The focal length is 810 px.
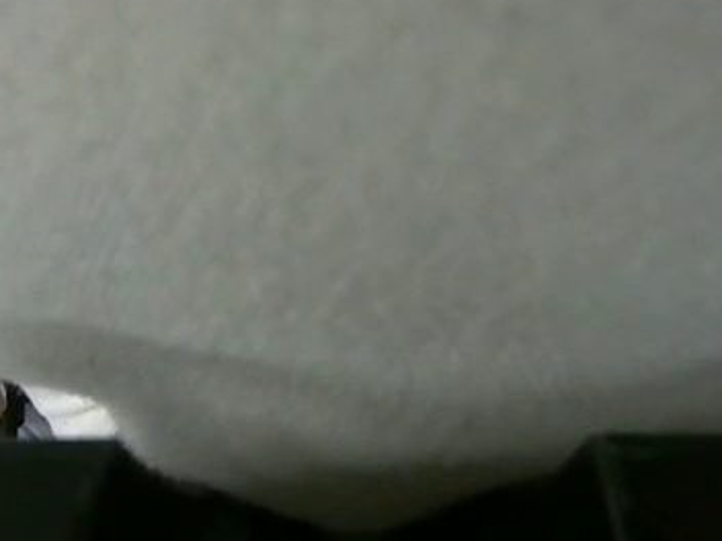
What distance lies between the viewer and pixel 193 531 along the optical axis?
0.038m

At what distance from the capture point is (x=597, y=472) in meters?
0.033

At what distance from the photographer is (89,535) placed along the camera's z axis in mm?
31

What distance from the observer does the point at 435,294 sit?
5.9cm

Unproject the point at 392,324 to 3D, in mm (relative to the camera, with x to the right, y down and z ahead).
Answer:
(2, 4, 60)

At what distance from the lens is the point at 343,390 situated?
0.062 metres

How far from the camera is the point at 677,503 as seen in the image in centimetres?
3.2

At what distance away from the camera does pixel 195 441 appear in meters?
0.065

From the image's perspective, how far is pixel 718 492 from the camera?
1.26 inches

